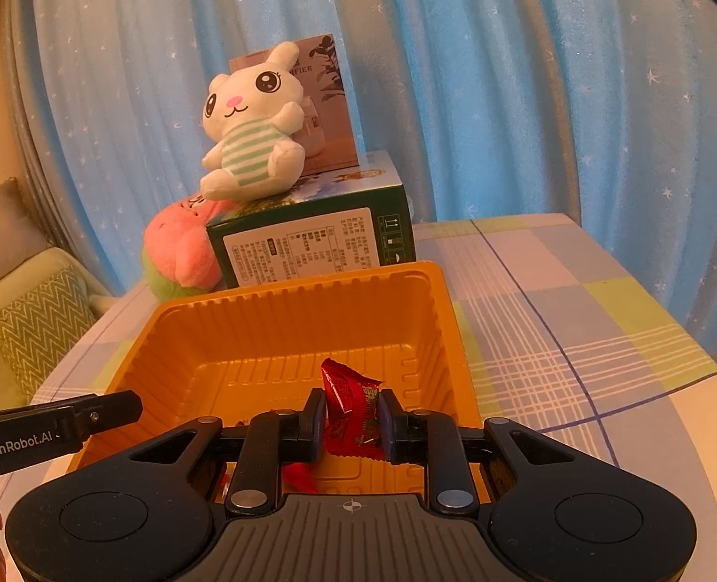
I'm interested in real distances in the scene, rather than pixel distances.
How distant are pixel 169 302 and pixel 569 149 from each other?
0.587 meters

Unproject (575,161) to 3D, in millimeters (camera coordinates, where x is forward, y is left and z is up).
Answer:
(458, -345, 211)

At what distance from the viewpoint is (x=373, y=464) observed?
8.59 inches

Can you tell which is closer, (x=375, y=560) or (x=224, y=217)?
(x=375, y=560)

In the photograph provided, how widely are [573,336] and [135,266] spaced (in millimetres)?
1301

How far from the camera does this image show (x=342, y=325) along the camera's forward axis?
0.305 m

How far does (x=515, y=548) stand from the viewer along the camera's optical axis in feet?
0.131

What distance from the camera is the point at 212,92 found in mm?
343

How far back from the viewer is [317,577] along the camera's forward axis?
37mm

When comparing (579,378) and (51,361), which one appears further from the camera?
(51,361)

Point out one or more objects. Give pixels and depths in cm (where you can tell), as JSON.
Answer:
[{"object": "green cushion", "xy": [37, 322]}, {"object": "orange plastic tray", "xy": [301, 312], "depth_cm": 30.3}, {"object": "green box", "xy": [315, 242], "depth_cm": 34.4}, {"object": "red-wrapped candy", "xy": [353, 411], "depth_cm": 13.0}, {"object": "white plush bunny", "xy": [251, 129], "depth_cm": 32.7}]

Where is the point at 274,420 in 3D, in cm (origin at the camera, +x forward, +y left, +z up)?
(8.8, 2.3, -3.4)

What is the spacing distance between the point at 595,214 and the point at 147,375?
2.452 ft

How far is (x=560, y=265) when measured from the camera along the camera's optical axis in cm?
38.8

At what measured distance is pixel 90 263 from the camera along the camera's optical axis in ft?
3.657

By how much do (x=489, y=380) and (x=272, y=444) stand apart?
0.762 ft

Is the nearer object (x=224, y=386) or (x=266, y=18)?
(x=224, y=386)

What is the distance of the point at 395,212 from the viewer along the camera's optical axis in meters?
0.327
